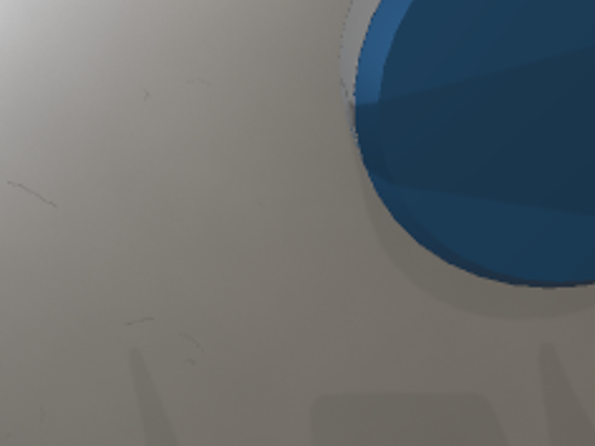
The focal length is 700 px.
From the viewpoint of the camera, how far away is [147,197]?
17.7cm

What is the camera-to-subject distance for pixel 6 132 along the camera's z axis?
16.7 centimetres

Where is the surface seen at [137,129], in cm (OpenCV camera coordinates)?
(-3.9, -2.3, 16.8)

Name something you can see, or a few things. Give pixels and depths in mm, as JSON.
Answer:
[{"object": "can", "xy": [576, 66], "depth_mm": 131}]

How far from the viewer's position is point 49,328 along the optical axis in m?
0.193

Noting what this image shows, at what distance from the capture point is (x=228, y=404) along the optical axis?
20.7 cm

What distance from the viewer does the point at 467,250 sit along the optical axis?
14.7cm

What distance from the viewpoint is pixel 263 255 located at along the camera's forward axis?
18.6 centimetres

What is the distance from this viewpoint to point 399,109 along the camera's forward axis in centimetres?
13.3

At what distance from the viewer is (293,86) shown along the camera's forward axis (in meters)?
0.166

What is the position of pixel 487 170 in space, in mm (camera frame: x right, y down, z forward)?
(36, -11, 140)
